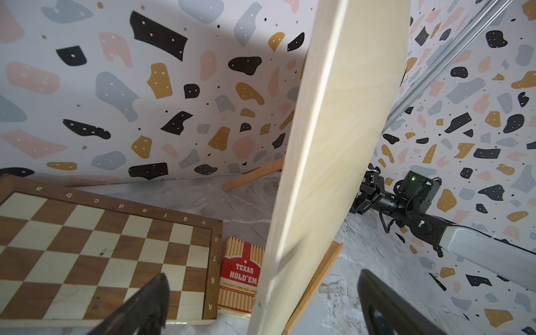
<question>How far is the chessboard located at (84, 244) displaced sideways from the gripper fingers?
A) right by 18.5 cm
B) left by 18.5 cm</question>
<answer>B) left by 18.5 cm</answer>
<question>How far forward must the end effector still travel before its fingertips come level with the chessboard?
A) 20.4 cm
B) 7.9 cm
C) 12.7 cm</question>
<answer>B) 7.9 cm</answer>
